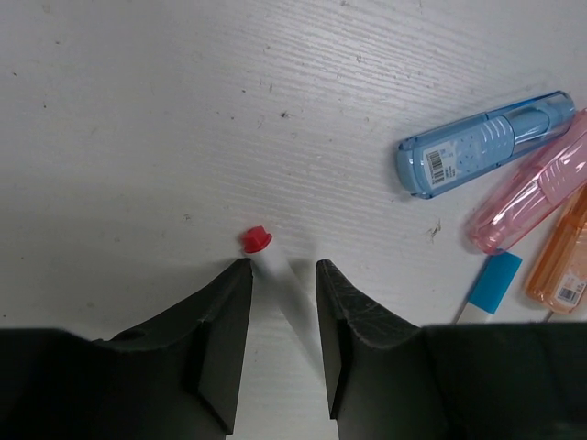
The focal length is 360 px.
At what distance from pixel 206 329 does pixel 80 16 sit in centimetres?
11.6

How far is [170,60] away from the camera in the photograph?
12.9cm

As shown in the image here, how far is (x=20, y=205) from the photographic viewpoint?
12.9 cm

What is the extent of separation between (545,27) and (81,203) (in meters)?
0.21

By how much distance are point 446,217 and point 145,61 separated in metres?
0.14

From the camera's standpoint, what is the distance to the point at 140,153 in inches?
5.28

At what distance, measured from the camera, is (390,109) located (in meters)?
0.15

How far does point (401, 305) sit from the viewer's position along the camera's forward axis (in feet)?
0.57

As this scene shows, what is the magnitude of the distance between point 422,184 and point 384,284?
50 millimetres

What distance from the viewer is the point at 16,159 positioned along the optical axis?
12.6 cm

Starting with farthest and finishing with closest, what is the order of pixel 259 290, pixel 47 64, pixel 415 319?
pixel 415 319
pixel 259 290
pixel 47 64

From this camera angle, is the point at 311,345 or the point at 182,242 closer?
the point at 182,242

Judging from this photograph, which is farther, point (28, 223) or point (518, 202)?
point (518, 202)

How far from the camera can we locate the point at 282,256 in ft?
0.51

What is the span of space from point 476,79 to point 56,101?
0.17 metres

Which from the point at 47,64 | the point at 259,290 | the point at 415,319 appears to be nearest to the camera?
the point at 47,64

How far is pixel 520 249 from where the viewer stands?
180mm

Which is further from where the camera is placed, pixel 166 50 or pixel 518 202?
pixel 518 202

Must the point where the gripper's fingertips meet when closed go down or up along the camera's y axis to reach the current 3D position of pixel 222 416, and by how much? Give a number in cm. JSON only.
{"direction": "down", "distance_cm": 3.4}

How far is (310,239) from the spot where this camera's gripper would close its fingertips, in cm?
1.7

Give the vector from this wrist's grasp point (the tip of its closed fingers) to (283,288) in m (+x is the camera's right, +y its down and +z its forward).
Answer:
(0.001, 0.011, 0.008)

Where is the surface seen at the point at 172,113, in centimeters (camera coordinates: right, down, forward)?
(-4.6, -4.2, 13.3)

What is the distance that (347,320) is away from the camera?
0.08m

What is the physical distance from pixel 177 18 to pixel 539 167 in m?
0.16

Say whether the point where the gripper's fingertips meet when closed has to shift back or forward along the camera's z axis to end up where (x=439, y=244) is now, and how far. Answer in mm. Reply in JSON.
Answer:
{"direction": "forward", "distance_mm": 20}

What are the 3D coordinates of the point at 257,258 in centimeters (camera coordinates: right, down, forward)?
(-1.6, 1.4, 15.1)

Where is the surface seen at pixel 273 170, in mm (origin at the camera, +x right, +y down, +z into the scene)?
(-9, -22, 146)
